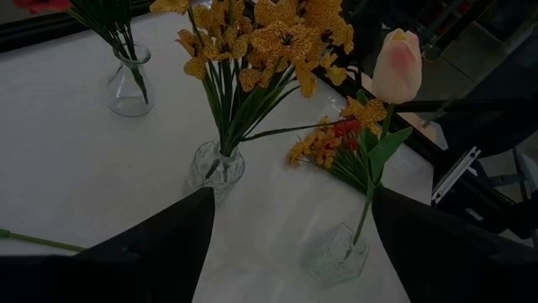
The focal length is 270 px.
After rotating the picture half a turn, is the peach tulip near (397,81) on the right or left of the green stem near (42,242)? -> left
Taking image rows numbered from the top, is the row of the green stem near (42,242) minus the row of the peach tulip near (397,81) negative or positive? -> positive
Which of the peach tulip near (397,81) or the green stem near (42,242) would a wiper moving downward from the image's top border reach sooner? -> the peach tulip
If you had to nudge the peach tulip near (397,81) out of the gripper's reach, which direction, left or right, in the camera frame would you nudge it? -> right
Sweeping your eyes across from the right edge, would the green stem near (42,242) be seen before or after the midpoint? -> after
